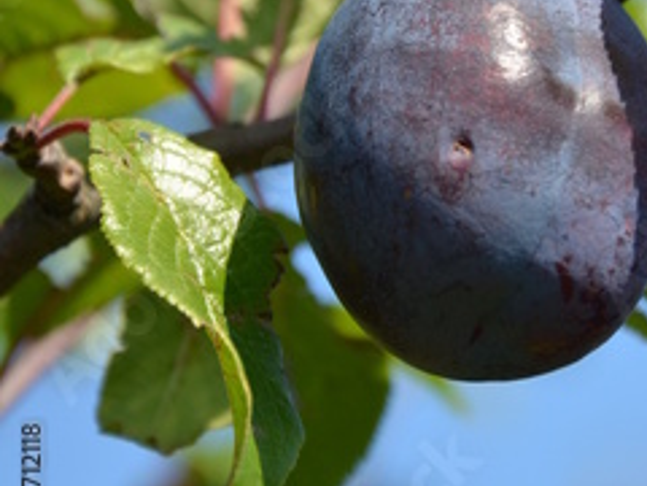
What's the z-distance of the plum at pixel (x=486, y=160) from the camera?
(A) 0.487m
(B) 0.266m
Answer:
B
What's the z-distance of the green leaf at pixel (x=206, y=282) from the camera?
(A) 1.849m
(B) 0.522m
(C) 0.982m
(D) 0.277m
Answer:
D
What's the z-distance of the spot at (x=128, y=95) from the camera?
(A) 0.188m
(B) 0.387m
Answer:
B
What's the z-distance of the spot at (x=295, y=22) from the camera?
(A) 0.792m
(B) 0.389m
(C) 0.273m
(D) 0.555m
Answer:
B
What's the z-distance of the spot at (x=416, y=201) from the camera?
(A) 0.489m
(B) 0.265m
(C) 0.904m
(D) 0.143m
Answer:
B
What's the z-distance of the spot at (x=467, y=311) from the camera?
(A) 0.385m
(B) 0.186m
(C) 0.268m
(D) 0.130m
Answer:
C
